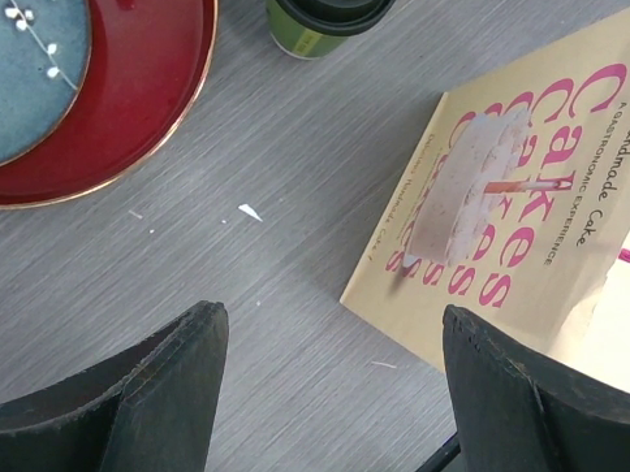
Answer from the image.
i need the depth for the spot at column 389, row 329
0.327 meters
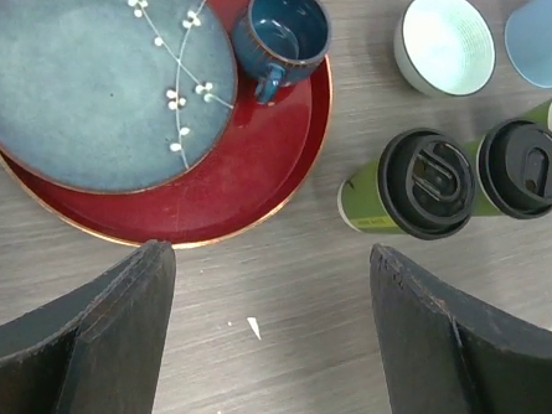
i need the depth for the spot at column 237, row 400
0.421 meters
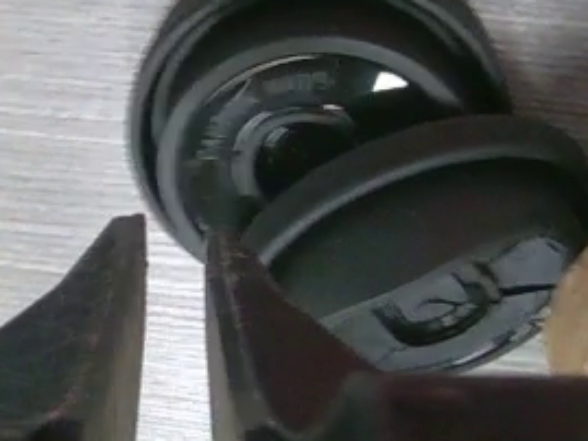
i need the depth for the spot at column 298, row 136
0.188 meters
